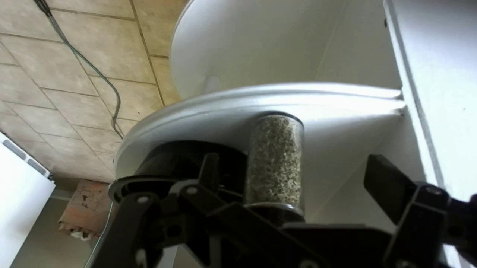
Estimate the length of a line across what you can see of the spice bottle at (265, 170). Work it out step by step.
True size ≈ 3.9 cm
Opposite edges: (246, 170), (301, 170)
Size in pixels = 301 - 246 = 55 px
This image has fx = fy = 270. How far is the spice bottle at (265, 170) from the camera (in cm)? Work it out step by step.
Distance from the camera = focal length * true size / size in pixels = 270 * 3.9 / 55 = 19.1 cm
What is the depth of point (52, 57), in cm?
113.2
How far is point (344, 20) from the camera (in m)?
0.389
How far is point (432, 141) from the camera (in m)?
0.178
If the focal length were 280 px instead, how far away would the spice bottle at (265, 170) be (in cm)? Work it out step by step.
Distance from the camera = focal length * true size / size in pixels = 280 * 3.9 / 55 = 19.9 cm
